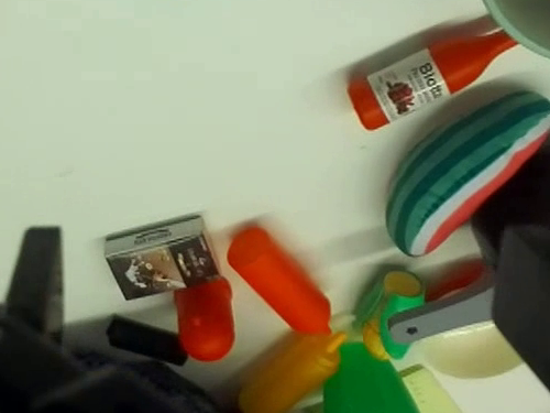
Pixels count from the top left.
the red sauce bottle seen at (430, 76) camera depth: 50cm
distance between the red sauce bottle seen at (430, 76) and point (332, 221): 14cm
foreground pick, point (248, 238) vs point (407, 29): point (407, 29)
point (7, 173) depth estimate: 55cm
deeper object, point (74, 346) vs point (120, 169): point (74, 346)
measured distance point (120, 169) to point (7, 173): 8cm
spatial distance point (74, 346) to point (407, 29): 37cm
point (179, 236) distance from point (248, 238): 5cm
